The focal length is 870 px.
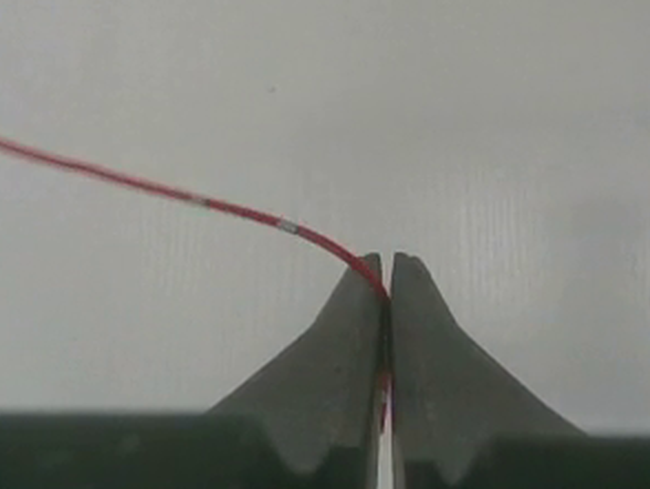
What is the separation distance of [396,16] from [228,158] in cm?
10.1

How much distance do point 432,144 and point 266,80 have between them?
84 mm

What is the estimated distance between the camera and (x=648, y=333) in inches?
13.64

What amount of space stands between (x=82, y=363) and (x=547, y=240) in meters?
0.229

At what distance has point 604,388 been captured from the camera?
0.352 m

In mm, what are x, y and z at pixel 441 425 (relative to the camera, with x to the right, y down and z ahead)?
(10, 16, 76)

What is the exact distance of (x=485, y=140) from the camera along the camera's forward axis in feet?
1.200

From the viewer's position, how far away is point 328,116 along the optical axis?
0.388m

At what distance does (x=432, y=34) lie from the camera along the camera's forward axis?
14.64 inches

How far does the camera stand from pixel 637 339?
1.141 feet

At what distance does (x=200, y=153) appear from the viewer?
409mm

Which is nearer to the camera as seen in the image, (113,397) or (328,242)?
(328,242)

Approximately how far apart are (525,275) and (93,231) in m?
0.208

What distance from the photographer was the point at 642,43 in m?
0.344

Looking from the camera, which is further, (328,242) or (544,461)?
(328,242)

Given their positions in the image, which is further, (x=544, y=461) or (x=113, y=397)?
(x=113, y=397)

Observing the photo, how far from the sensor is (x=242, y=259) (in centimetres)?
40.3

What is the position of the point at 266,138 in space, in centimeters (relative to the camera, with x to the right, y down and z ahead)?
(-2.7, -4.9, 39.8)

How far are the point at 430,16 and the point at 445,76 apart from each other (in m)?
0.028

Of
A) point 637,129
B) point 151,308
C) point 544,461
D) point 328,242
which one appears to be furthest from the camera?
point 151,308

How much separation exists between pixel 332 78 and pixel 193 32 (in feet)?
0.243

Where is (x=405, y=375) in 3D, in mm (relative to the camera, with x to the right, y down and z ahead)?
(9, 14, 95)

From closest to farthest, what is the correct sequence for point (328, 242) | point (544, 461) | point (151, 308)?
point (544, 461) < point (328, 242) < point (151, 308)
